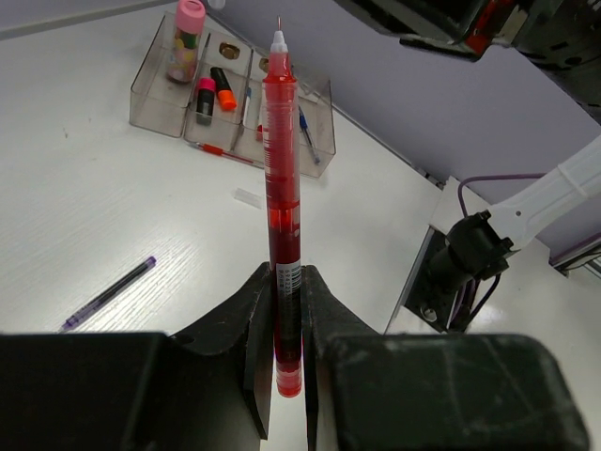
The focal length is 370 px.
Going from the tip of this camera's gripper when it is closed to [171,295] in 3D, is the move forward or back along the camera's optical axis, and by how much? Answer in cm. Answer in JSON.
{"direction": "forward", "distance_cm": 27.0}

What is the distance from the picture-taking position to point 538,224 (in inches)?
17.83

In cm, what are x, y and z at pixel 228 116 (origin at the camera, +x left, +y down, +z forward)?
(12.9, -19.7, 63.1)

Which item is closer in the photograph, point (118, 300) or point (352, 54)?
point (118, 300)

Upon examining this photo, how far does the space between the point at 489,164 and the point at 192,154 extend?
0.587 meters

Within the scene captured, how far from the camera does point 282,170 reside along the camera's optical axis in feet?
0.316

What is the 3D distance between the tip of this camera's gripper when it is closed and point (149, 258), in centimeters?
33.1

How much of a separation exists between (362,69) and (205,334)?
0.790 metres

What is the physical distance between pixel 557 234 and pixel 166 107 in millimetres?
799

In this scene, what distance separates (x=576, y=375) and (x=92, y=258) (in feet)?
2.484

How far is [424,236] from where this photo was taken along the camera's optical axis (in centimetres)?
66.5

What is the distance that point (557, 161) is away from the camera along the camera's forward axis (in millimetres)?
688

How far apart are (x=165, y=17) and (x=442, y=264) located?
2.018 ft

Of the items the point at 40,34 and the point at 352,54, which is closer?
the point at 40,34

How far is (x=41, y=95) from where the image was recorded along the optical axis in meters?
0.507

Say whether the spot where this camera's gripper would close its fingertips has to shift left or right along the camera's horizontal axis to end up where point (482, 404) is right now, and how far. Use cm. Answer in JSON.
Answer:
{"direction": "right", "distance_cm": 2.1}

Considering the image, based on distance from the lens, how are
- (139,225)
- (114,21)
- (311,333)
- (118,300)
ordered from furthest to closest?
(114,21)
(139,225)
(118,300)
(311,333)

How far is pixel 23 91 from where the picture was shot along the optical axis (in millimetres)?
498

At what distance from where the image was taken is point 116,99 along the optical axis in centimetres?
55.8

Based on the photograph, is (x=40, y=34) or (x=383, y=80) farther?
(x=383, y=80)

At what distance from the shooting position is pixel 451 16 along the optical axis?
4.35 inches

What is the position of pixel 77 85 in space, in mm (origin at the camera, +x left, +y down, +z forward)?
(337, -218, 543)

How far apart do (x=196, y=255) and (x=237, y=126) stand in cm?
20.7

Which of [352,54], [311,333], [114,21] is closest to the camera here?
[311,333]

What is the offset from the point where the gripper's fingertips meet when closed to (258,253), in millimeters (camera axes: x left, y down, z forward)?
(55, 14, 352)

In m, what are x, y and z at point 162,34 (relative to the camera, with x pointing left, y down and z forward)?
(0.238, -0.332, 0.616)

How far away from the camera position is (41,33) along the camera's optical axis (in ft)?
1.887
